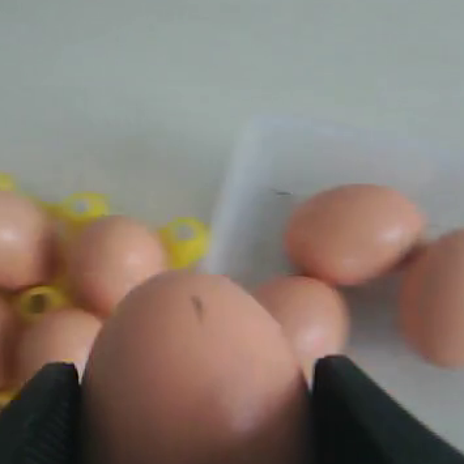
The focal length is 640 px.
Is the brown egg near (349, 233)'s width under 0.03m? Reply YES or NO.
NO
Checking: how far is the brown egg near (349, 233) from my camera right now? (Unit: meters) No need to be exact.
It's about 0.26m away.
